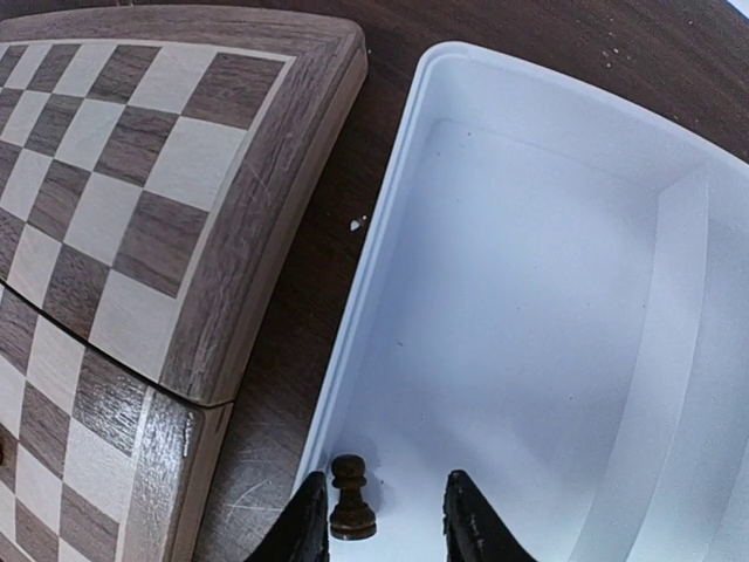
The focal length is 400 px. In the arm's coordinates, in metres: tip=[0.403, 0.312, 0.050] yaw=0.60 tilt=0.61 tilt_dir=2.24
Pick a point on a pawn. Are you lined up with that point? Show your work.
Pawn: pixel (352, 518)
Going straight down, the gripper lands at: (391, 458)
Offset right in the picture: about -0.012 m
Offset up in the picture: about -0.017 m
Picture right, in the arm's axes = (cos(yaw), sin(yaw)) = (cos(0.60), sin(0.60)) = (0.825, 0.565)
Picture up, in the arm's axes = (-sin(yaw), cos(yaw)) = (-0.565, 0.825)
Move = offset right * picture right + offset up * picture up = -0.012 * (0.825, 0.565) + (-0.017) * (-0.565, 0.825) = (0.000, -0.021) m
Goal = tip + move = (0.403, 0.312) + (0.000, -0.021) = (0.403, 0.291) m
Length of the move = sqrt(0.000^2 + (-0.021)^2) = 0.021 m
Lined up (within 0.02 m)? 0.021 >= 0.02, so no
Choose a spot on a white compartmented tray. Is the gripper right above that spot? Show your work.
White compartmented tray: pixel (544, 333)
Going straight down, the gripper lands at: (391, 458)
Offset right in the picture: about 0.053 m
Offset up in the picture: about 0.041 m
Picture right, in the arm's axes = (cos(yaw), sin(yaw)) = (cos(0.60), sin(0.60)) = (0.825, 0.565)
Picture up, in the arm's axes = (-sin(yaw), cos(yaw)) = (-0.565, 0.825)
Move = offset right * picture right + offset up * picture up = 0.053 * (0.825, 0.565) + 0.041 * (-0.565, 0.825) = (0.021, 0.064) m
Goal = tip + move = (0.403, 0.312) + (0.021, 0.064) = (0.424, 0.376) m
Length of the move = sqrt(0.021^2 + 0.064^2) = 0.067 m
Lined up (within 0.02 m)? 0.067 >= 0.02, so no
